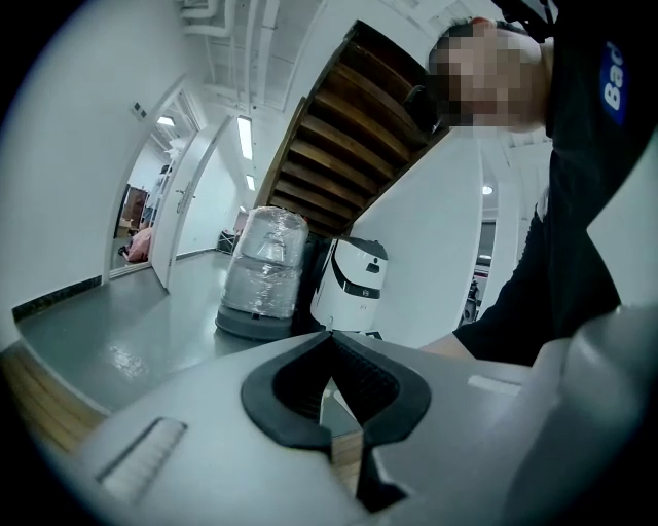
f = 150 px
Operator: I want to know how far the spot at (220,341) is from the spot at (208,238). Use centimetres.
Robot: 336.9 cm
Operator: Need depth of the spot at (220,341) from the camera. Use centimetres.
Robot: 89.7 cm
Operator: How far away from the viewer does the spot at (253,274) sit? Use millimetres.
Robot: 1065 mm
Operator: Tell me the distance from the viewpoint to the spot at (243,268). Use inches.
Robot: 41.0 in
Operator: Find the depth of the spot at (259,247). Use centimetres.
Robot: 105.7 cm
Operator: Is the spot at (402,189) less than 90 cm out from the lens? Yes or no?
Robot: No
